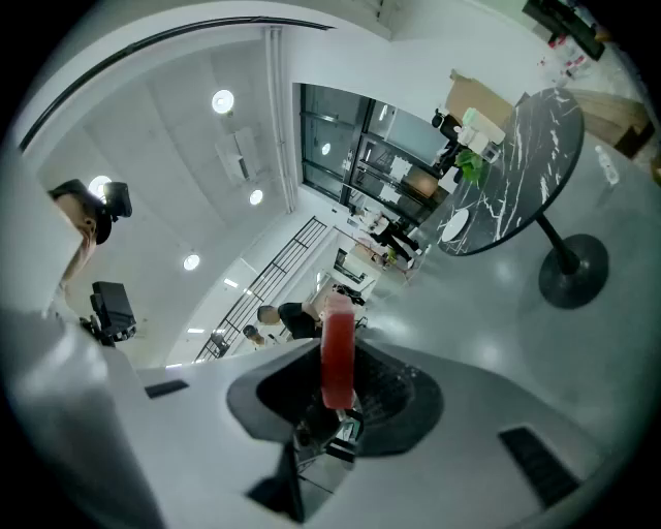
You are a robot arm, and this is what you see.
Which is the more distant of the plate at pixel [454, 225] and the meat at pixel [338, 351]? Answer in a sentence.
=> When the plate at pixel [454, 225] and the meat at pixel [338, 351] are compared by camera distance, the farther is the plate.
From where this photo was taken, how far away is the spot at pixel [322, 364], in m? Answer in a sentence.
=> In this image, the depth of the spot at pixel [322, 364] is roughly 0.086 m.
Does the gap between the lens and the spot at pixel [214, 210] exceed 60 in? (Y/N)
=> Y
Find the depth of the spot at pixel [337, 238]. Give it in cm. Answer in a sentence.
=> The spot at pixel [337, 238] is at a depth of 584.0 cm.
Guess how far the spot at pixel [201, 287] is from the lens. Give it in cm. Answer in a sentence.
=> The spot at pixel [201, 287] lies at roughly 434.0 cm from the camera.
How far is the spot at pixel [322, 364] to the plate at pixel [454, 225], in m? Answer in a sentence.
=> The straight-line distance between the spot at pixel [322, 364] and the plate at pixel [454, 225] is 0.689 m.
